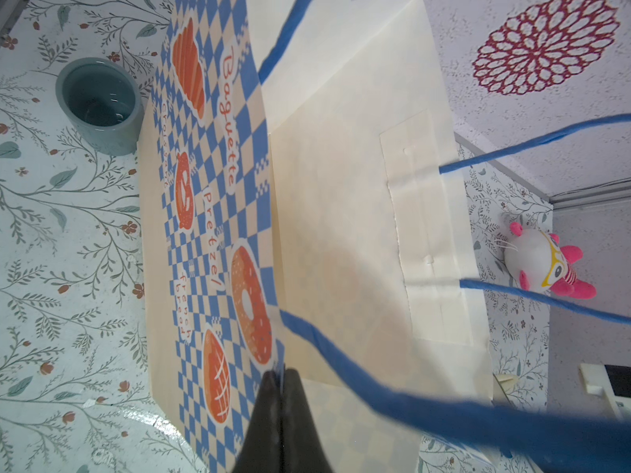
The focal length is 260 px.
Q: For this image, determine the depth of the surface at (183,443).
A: About 318 millimeters.
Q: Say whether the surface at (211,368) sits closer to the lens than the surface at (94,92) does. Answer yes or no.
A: yes
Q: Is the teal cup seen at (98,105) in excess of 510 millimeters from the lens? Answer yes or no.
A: no
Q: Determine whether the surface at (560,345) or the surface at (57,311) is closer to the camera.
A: It's the surface at (57,311).
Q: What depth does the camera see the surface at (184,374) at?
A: About 189 millimeters from the camera.
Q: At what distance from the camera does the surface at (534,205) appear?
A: Estimated at 753 millimeters.
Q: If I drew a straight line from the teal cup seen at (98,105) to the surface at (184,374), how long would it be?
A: Close to 324 millimeters.
